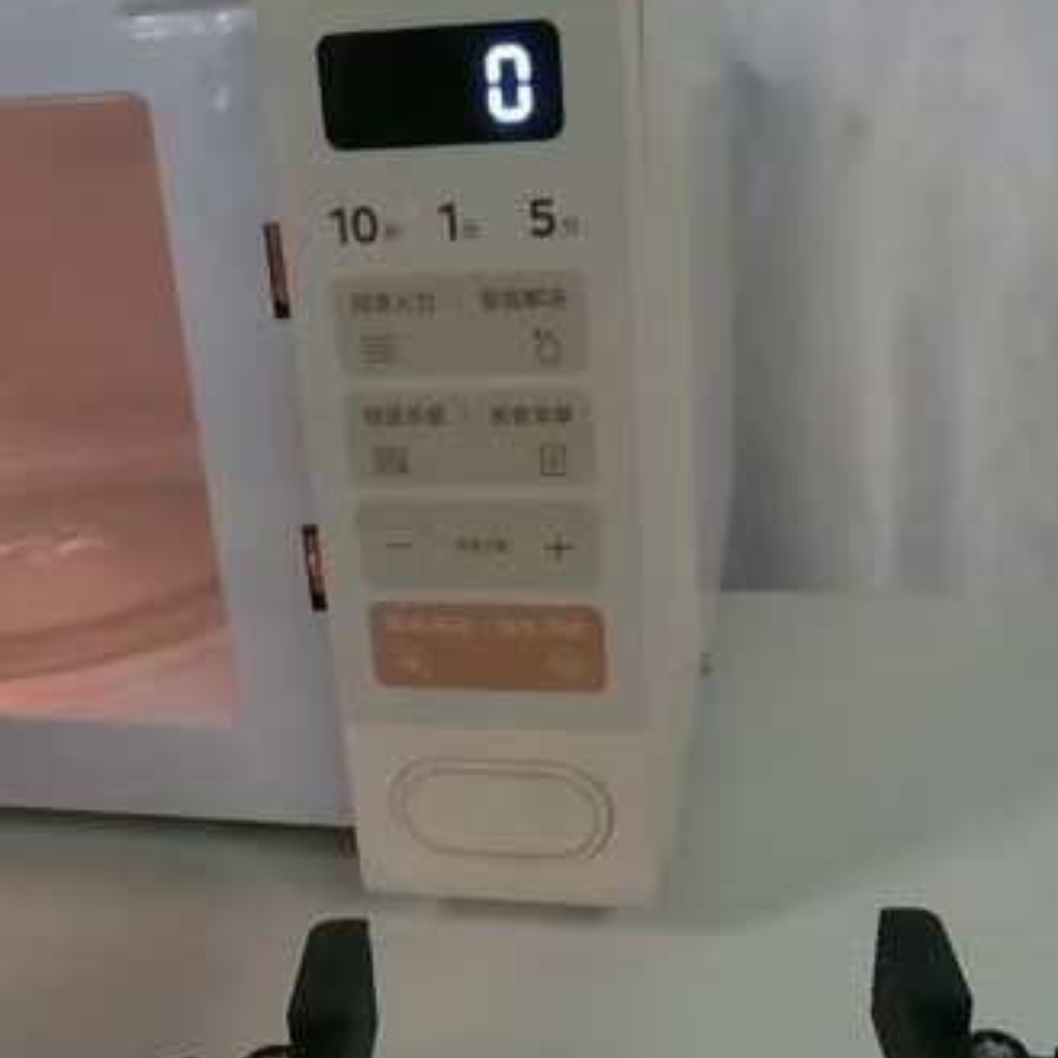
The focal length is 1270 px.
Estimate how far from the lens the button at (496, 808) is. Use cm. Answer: 32.4
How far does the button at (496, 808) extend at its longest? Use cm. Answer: 5.8
